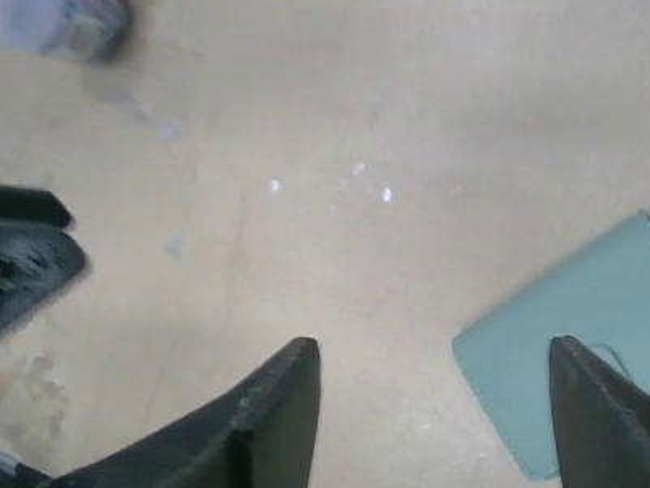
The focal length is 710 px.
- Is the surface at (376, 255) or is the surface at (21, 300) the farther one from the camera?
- the surface at (376, 255)
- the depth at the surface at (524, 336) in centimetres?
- 29.9 centimetres
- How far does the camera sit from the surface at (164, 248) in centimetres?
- 44.5 centimetres
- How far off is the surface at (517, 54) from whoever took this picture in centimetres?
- 31.2 centimetres
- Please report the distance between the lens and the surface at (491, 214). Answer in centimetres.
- 32.1 centimetres
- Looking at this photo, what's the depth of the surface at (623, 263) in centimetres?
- 27.9 centimetres
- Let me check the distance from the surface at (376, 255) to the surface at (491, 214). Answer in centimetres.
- 6.6 centimetres
